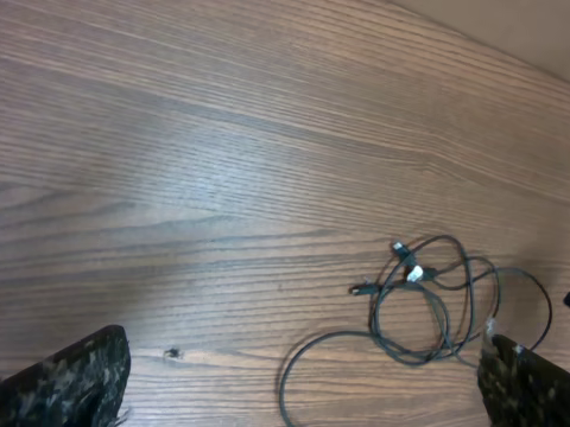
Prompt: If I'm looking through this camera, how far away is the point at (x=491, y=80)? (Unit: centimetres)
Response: I'd say 46.9 cm.

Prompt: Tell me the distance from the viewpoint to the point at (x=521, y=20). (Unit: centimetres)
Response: Looks like 41.2 cm.

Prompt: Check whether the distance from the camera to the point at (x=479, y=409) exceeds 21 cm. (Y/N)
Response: Y

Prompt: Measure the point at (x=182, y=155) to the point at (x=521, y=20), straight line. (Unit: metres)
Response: That's roughly 0.397 m.

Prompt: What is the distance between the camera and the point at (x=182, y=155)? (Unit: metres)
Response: I'd say 0.337 m.

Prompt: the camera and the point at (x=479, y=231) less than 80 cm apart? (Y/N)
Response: Y

